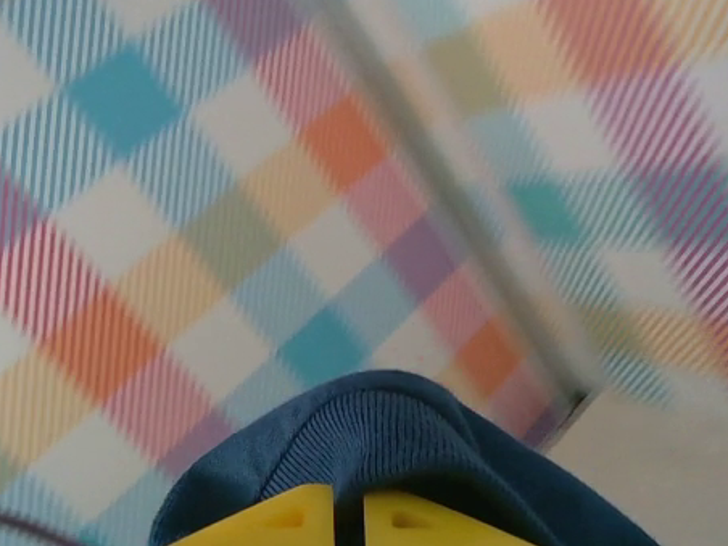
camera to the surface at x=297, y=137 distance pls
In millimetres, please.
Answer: about 712 millimetres
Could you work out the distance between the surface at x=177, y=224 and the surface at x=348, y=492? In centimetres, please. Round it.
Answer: about 61 centimetres
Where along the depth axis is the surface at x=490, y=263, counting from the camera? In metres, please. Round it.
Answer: about 0.83 metres
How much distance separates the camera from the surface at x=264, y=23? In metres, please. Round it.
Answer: about 0.69 metres
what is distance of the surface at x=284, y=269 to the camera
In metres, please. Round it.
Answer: about 0.71 metres
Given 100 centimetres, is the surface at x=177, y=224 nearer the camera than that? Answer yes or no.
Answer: yes
